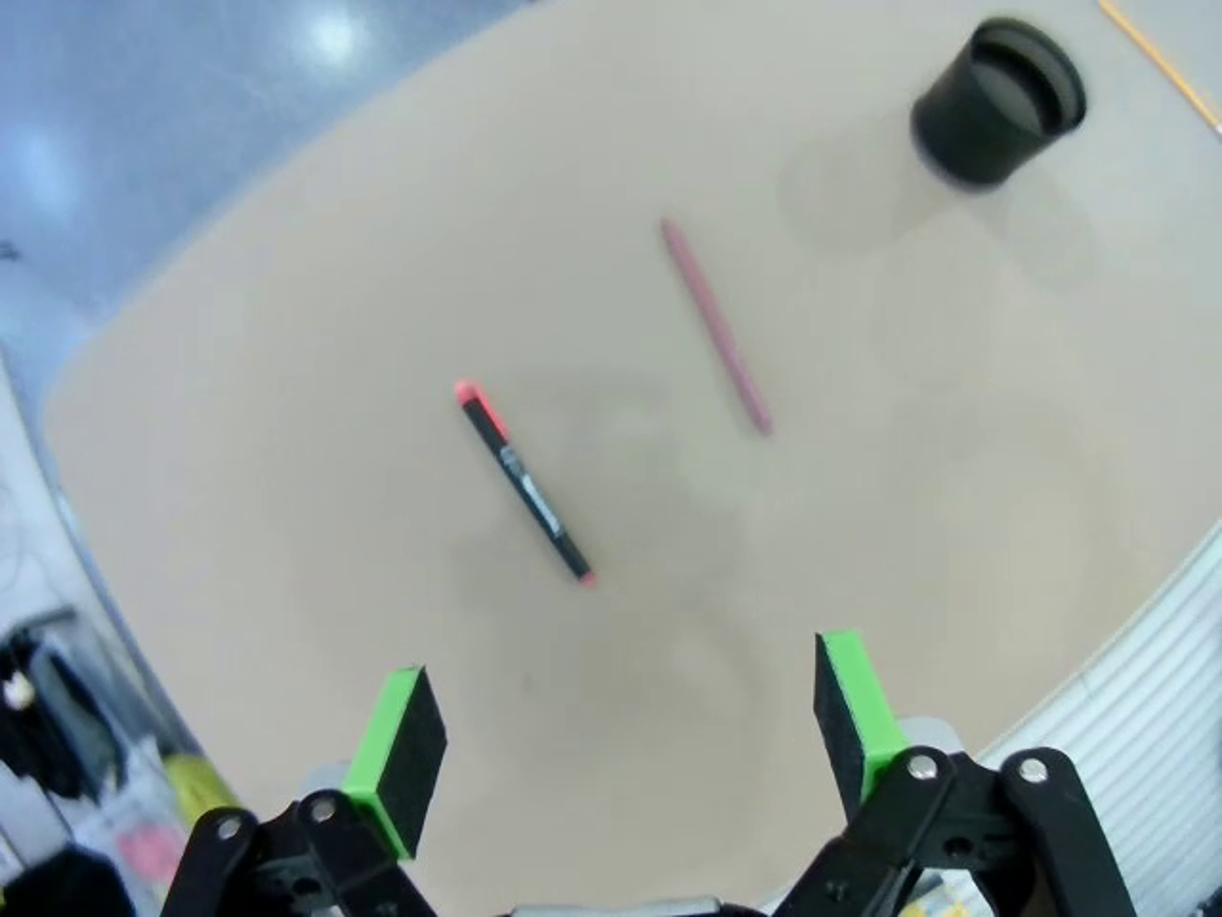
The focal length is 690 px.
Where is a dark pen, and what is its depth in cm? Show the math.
Position in the image: (522, 482)
Edges: (459, 382), (589, 578)
Size in the image = √((589 - 459)² + (578 - 382)²) = 235 px
Real size ≈ 13.7 cm
Distance from the camera = focal length · real size / size in the image = 690 · 13.7 / 235 = 40.2 cm
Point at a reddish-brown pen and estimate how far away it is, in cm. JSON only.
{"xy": [718, 325], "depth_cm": 39.8}
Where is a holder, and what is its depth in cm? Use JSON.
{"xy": [997, 102], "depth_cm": 30.0}
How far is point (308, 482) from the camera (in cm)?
40.7
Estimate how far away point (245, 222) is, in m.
0.408
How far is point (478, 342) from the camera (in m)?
0.404
